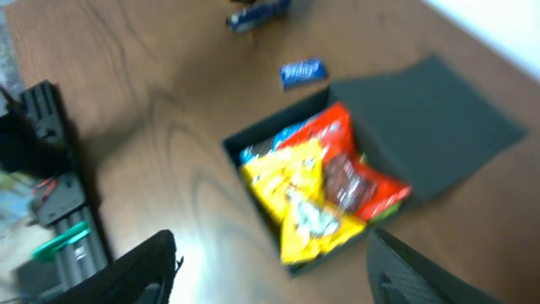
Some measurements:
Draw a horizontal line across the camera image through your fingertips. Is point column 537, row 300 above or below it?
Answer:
Below
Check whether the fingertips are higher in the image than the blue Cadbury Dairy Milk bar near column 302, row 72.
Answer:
No
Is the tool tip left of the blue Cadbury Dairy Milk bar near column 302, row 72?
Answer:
Yes
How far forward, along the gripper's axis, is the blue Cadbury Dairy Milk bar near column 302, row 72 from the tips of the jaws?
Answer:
16.7in
